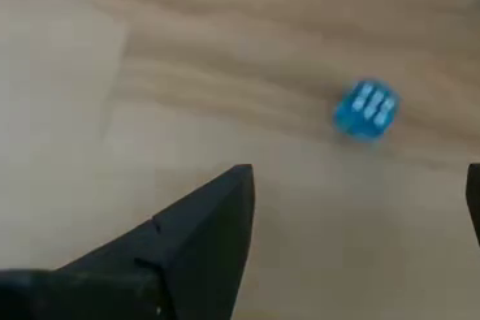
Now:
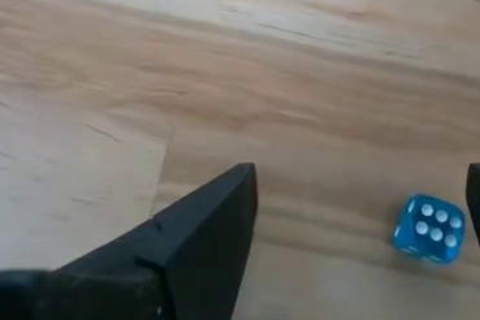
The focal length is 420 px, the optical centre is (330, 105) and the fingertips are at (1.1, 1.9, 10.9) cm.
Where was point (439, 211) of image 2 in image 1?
[376, 93]
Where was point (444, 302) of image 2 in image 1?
[372, 167]
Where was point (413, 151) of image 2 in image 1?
[356, 44]
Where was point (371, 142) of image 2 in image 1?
[319, 34]
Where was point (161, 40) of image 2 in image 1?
out of view
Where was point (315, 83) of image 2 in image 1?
out of view
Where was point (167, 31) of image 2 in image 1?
out of view
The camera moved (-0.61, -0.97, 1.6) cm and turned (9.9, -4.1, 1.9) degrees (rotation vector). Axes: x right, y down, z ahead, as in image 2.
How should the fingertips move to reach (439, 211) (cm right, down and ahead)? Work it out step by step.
Same point in image 1: (376, 93)
Lens distortion: small
Without the rotation = (376, 93) rotated by (-9.9, 4.1, -1.9) degrees = (408, 164)
Parallax in y = 164 − 211 = -47 px
Pixels from centre = 164 − 105 = 59 px
Depth = (focal length × move down − pixels from centre × move ahead) / parallax = (420 × (-0.97) − 59 × 1.6) / (-47) = (-407.4 − 94.4) / (-47) = -501.8 / (-47) = 10.7 cm
Right of the camera = (x − centre x) × depth / focal length = (439 − 330) × 10.7 / 420 = 2.8 cm
Down from the camera = (y − centre y) × depth / focal length = (211 − 105) × 10.7 / 420 = 2.7 cm
From the fingertips = (right, down, depth) − fingertips = (2.8, 2.7, 10.7) − (1.1, 1.9, 10.9) = (1.7, 0.8, -0.2) cm
Between the fingers? yes
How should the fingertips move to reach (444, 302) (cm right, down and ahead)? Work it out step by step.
Same point in image 1: (372, 167)
Lens distortion: small
Without the rotation = (372, 167) rotated by (-9.9, 4.1, -1.9) degrees = (409, 243)
Parallax in y = 243 − 302 = -59 px
Pixels from centre = 243 − 105 = 138 px
Depth = (focal length × move down − pixels from centre × move ahead) / parallax = (420 × (-0.97) − 138 × 1.6) / (-59) = (-407.4 − 220.8) / (-59) = -628.2 / (-59) = 10.6 cm
Right of the camera = (x − centre x) × depth / focal length = (444 − 330) × 10.6 / 420 = 2.9 cm
Down from the camera = (y − centre y) × depth / focal length = (302 − 105) × 10.6 / 420 = 5.0 cm
From the fingertips = (right, down, depth) − fingertips = (2.9, 5.0, 10.6) − (1.1, 1.9, 10.9) = (1.8, 3.1, -0.3) cm
Between the fingers? no
